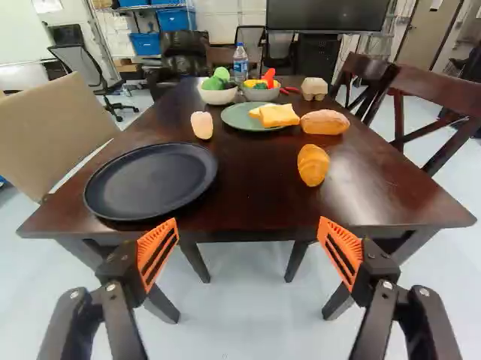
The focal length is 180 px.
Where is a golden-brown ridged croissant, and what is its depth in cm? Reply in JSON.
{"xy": [313, 166], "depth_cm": 35.2}
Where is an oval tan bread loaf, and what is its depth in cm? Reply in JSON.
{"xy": [325, 122], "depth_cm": 50.4}
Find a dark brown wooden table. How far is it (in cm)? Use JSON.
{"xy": [248, 198], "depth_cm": 33.1}
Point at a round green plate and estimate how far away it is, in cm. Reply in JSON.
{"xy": [239, 121], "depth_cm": 59.6}
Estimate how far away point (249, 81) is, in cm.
71.9
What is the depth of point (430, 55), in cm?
349.8
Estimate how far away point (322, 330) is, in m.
0.71
